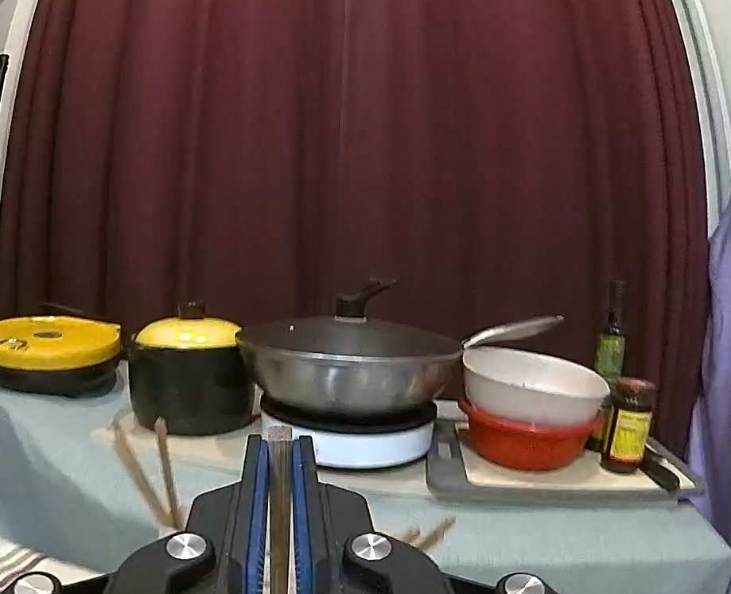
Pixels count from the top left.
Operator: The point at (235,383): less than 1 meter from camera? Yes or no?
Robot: Yes
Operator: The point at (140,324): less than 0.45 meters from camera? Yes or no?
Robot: No
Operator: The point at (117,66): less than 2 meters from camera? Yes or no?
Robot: Yes
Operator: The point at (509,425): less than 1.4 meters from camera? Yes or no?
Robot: Yes
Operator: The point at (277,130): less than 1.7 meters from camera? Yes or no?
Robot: Yes
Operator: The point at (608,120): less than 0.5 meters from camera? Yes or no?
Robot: No
